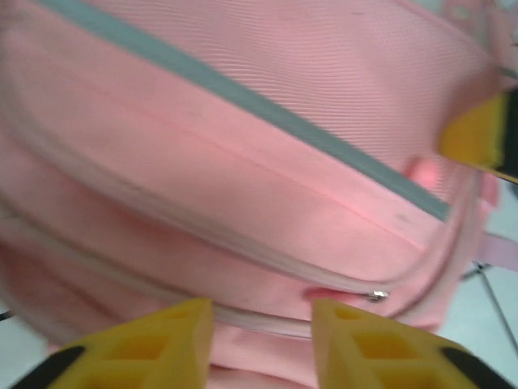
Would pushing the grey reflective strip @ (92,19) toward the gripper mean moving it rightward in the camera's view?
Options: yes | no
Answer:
yes
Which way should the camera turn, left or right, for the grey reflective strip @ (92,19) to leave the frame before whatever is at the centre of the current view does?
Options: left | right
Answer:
right
